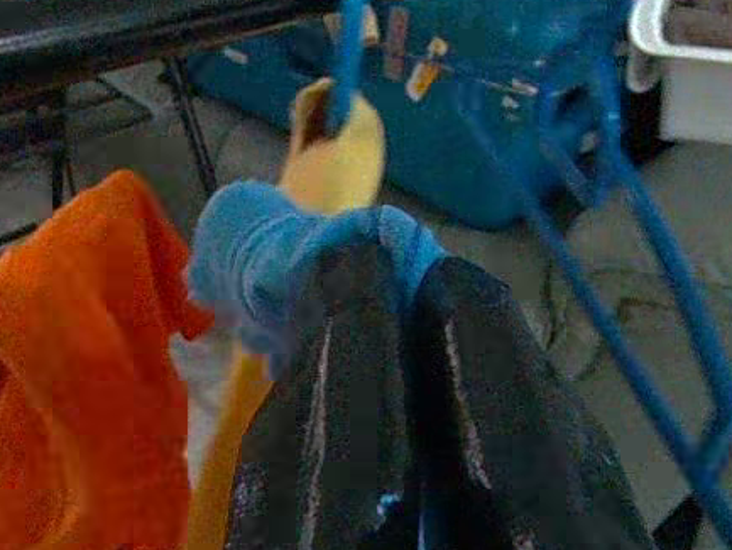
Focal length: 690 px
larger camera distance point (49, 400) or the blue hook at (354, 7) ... point (49, 400)
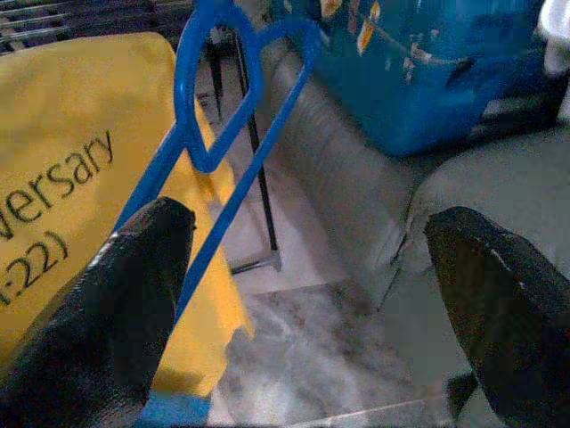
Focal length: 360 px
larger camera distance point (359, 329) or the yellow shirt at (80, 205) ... point (359, 329)
